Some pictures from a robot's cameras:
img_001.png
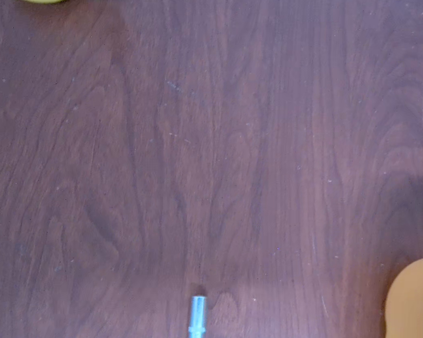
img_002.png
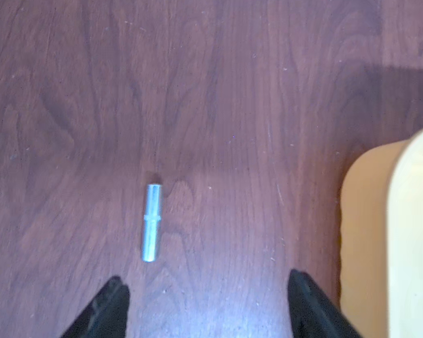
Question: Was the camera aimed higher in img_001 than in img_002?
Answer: yes

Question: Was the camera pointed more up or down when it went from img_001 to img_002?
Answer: down

